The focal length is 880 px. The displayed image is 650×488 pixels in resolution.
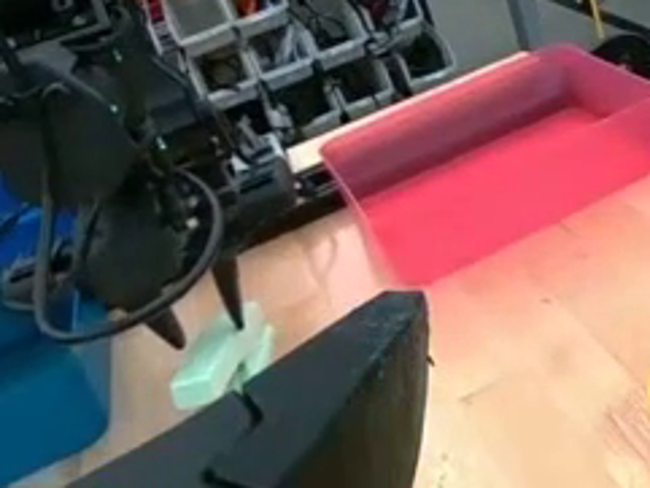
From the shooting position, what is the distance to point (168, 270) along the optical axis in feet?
1.729

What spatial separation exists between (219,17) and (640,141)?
5.971ft

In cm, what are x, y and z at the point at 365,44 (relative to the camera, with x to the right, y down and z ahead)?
(11.5, -55.2, 241.7)

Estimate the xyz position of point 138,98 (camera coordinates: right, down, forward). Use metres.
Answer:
(-0.103, -0.084, 0.529)

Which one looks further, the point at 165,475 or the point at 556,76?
the point at 556,76

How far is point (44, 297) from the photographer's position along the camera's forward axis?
1.775 ft

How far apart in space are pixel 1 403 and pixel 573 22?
297.9 cm

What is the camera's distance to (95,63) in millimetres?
502

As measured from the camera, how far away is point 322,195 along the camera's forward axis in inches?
31.94

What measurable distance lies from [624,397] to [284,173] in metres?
0.251

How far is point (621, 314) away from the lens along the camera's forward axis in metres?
0.546

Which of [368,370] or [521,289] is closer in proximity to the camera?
[368,370]

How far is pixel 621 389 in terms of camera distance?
1.620ft

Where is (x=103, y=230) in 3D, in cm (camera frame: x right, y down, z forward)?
(-11.7, -0.9, 51.8)

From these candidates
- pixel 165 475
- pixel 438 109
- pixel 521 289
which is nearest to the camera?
pixel 165 475

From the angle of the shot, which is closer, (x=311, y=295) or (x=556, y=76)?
(x=311, y=295)

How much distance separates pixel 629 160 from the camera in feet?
2.139

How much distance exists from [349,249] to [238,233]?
0.191m

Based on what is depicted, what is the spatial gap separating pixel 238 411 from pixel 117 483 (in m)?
0.013

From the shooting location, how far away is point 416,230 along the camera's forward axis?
63.4cm

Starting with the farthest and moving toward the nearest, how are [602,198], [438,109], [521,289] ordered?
[438,109] > [602,198] > [521,289]

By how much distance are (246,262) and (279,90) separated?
1.746 m

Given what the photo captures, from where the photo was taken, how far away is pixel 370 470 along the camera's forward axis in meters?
0.083
